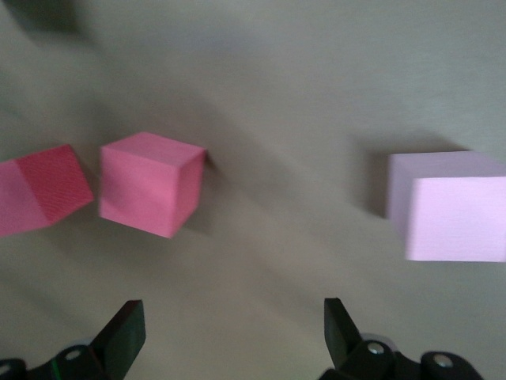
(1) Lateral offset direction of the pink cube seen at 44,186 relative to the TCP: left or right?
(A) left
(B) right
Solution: (A)
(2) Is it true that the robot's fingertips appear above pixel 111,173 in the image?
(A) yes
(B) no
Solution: (B)
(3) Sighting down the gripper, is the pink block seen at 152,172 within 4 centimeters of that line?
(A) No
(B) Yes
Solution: (A)
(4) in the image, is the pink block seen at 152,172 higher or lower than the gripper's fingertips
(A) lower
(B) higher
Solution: (B)
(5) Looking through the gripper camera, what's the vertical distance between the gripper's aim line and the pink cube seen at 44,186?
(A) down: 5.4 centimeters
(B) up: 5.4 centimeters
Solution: (B)
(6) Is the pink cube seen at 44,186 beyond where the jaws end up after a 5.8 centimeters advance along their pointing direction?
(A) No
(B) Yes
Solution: (B)
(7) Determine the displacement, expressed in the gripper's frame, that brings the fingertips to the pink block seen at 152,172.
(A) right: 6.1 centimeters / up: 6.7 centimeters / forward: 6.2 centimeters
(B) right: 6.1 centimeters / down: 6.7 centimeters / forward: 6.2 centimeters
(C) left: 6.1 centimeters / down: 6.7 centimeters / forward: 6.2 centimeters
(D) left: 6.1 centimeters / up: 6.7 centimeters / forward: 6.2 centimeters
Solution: (D)
